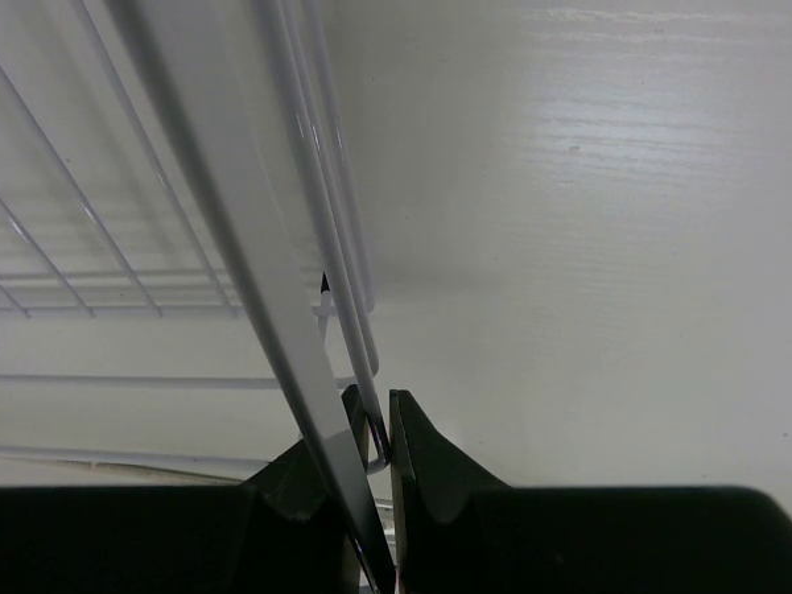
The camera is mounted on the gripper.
**Tell me the sideways offset of the dish rack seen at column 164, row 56 relative to the end effector. Answer in mm.**
16 to the left

